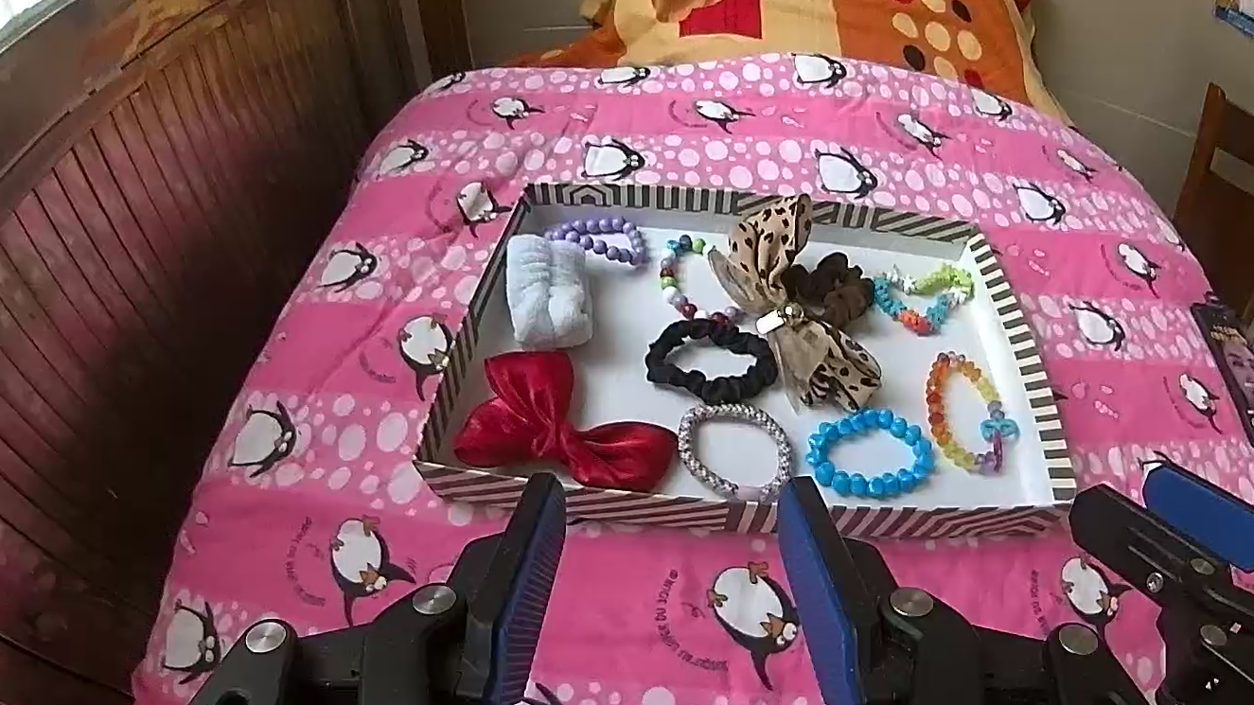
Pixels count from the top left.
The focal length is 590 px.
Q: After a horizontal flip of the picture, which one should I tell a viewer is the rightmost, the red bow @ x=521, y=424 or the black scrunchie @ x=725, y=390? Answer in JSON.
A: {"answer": "the red bow"}
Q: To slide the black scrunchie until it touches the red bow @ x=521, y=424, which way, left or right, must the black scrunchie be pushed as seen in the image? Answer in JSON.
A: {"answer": "left"}
